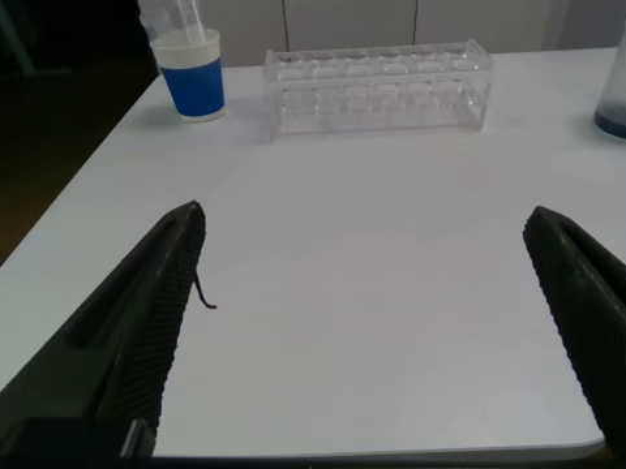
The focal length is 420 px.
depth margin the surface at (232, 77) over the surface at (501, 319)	35.9 cm
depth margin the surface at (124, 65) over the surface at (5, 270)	271.2 cm
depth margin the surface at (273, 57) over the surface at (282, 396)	23.6 cm
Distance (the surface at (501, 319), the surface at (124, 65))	339.6 cm
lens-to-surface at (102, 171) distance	44.4 cm
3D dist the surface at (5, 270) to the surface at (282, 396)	25.5 cm
